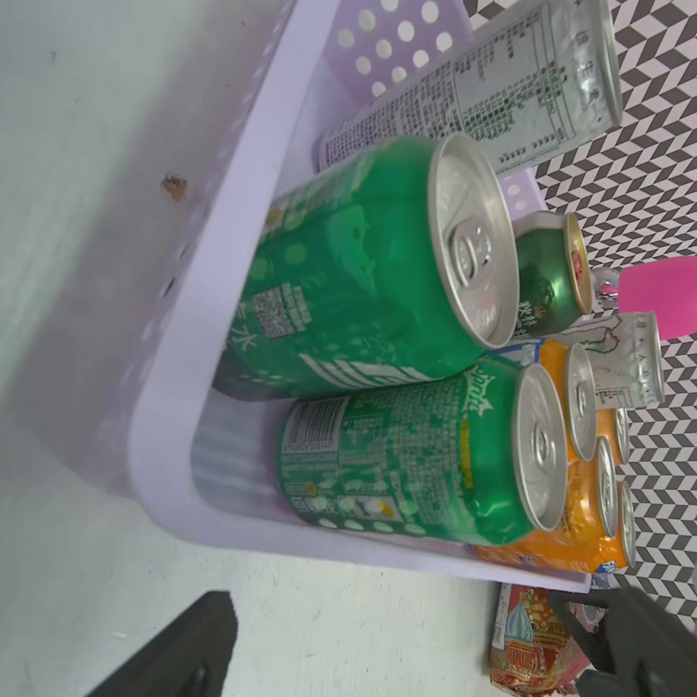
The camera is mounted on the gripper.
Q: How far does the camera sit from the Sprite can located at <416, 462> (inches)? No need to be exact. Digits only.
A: 5
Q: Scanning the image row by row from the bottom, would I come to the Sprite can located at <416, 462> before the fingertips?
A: no
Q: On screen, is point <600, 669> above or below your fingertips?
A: below
